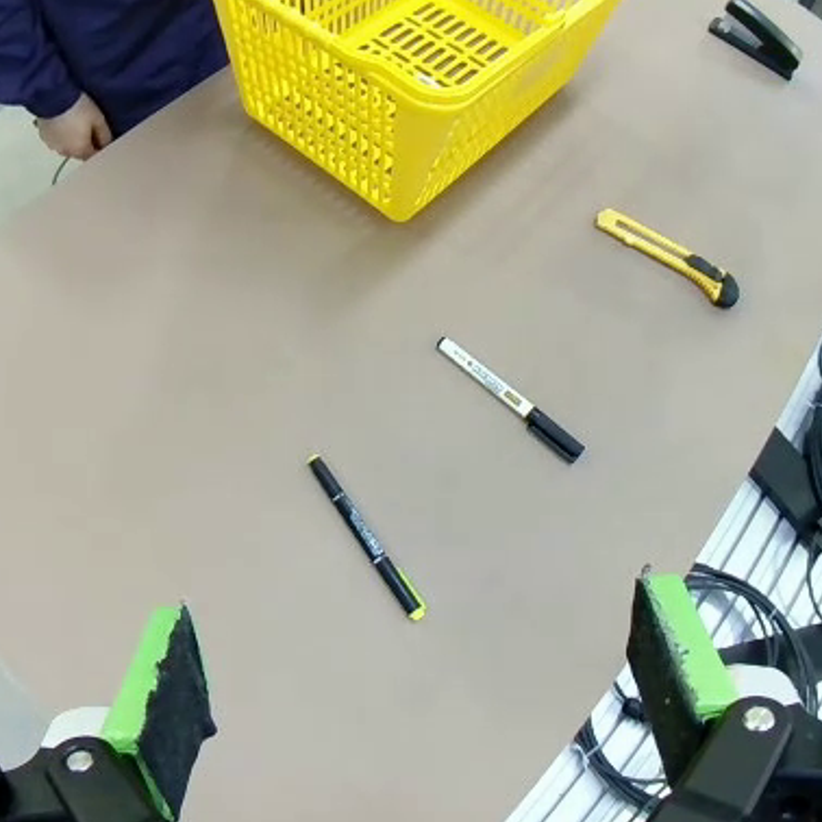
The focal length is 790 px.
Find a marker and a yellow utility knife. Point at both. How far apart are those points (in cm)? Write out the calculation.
Marker: pixel (542, 425), depth ≈ 57.4 cm
Yellow utility knife: pixel (720, 288), depth ≈ 64.4 cm
Offset across the image ≈ 21.4 cm
Depth offset = 64.4 - 57.4 = 7.0 cm
Straight-line distance = √(offset across the image² + depth offset²) = √(21.4² + 7.0²) = 22.5 cm
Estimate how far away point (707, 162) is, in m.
0.731
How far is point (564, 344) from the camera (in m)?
0.617
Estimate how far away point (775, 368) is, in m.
0.630
